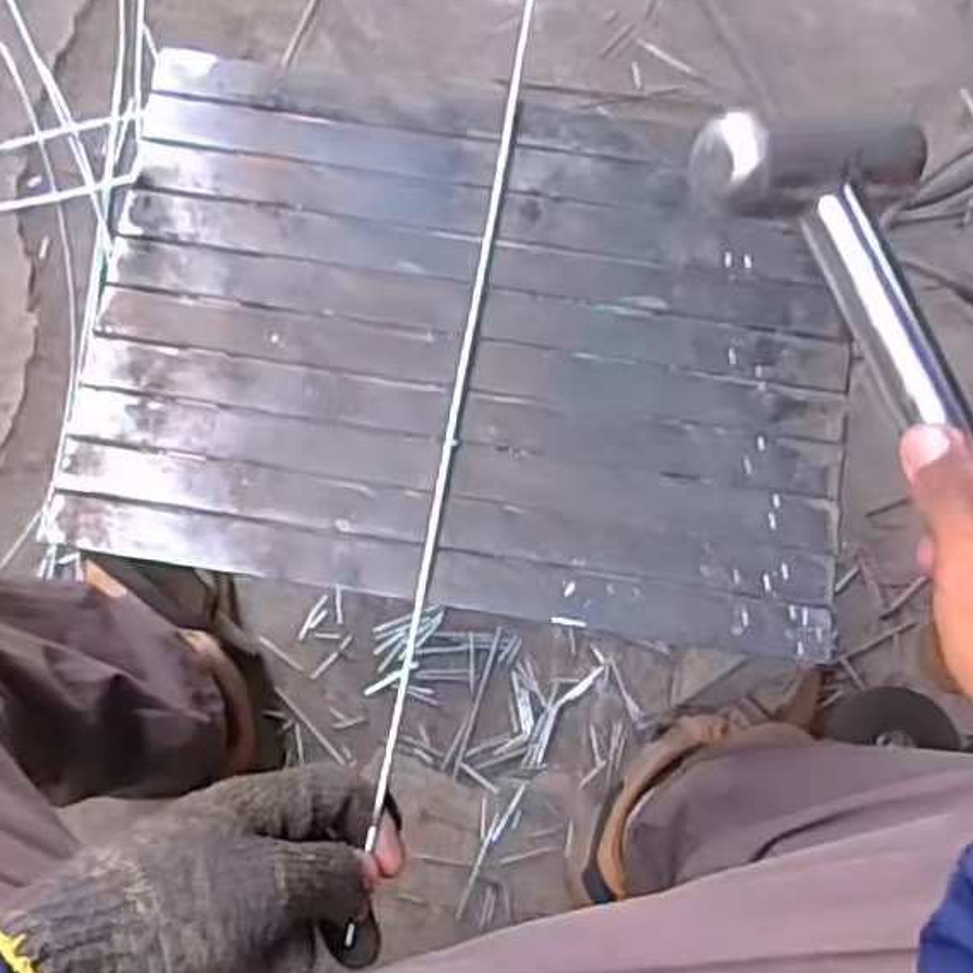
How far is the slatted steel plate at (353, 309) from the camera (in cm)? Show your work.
Edges: (96, 308), (846, 432)
True size ≈ 35.1 cm
Size in pixels = √((846 - 96)² + (432 - 308)²) = 760 px
Focal length ≈ 1070 px
Distance = focal length · true size / size in pixels = 1070 · 35.1 / 760 = 49.4 cm
